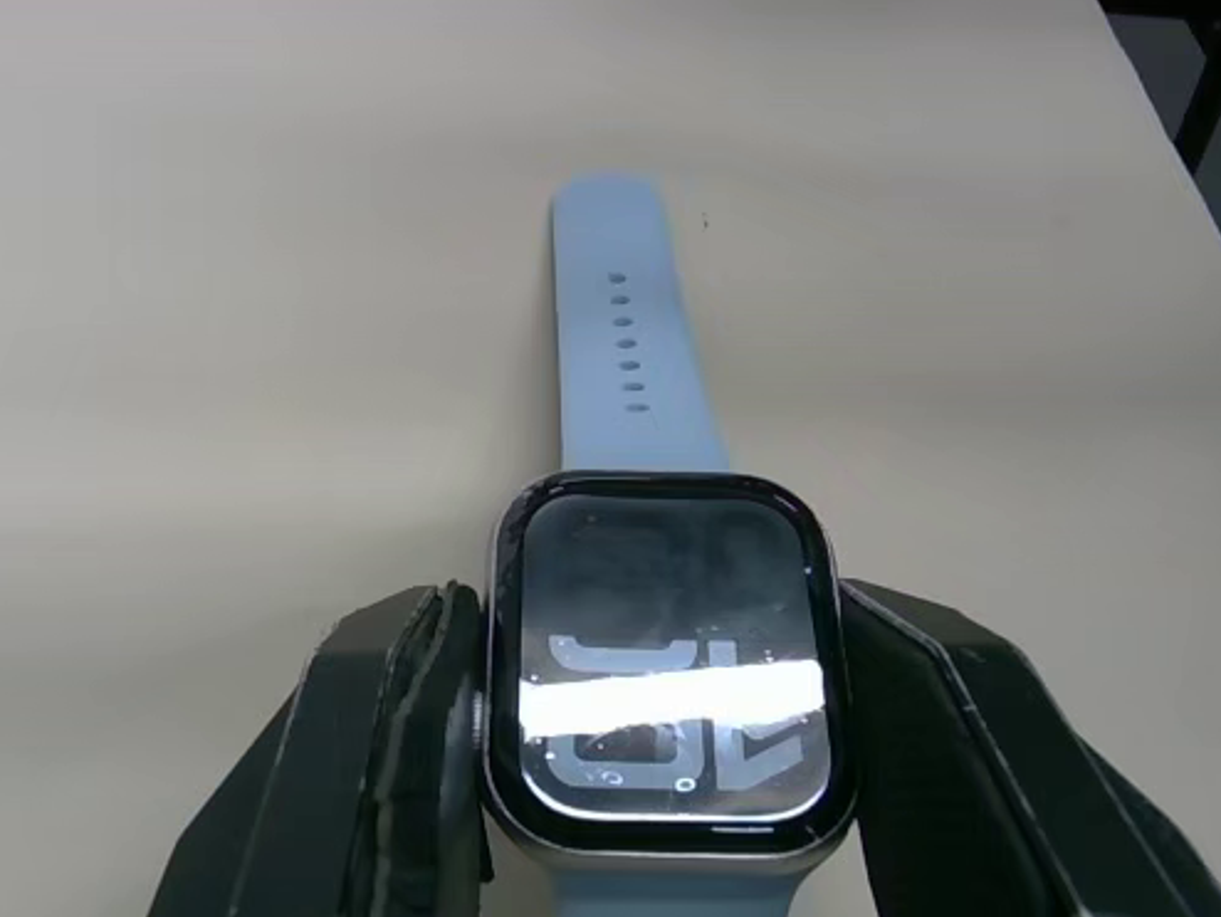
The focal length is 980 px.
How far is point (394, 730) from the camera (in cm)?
6.8
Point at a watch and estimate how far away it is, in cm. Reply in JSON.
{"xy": [666, 764], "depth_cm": 8.3}
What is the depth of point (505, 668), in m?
0.087
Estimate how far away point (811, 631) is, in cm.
9.0
